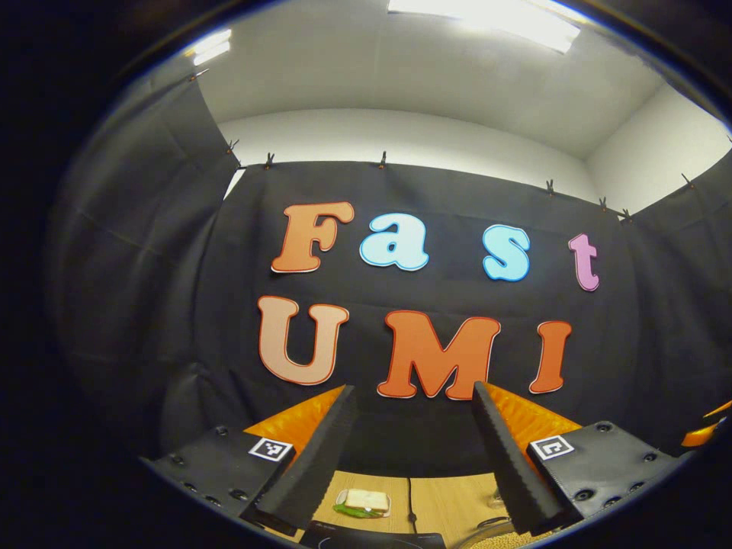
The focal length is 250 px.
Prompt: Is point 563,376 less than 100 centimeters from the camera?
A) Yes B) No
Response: A

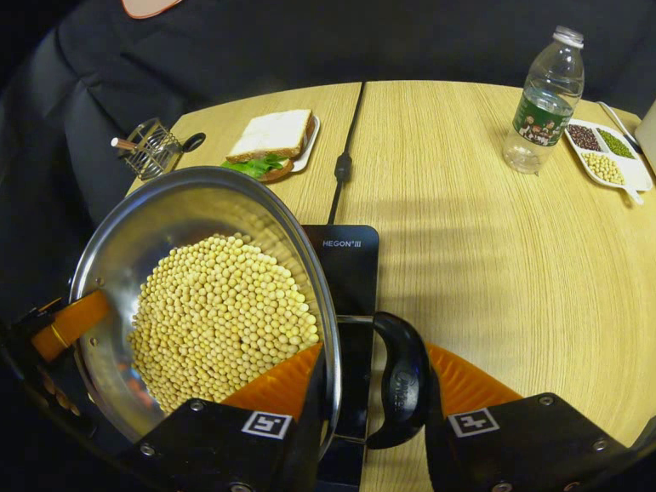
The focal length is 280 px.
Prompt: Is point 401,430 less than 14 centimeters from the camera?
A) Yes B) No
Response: A

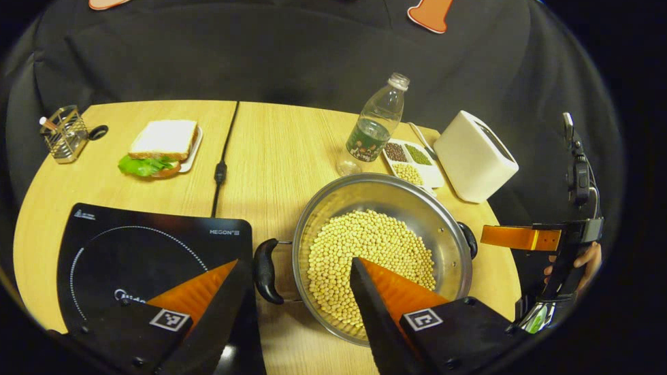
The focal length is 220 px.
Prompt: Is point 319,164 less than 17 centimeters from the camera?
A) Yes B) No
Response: B

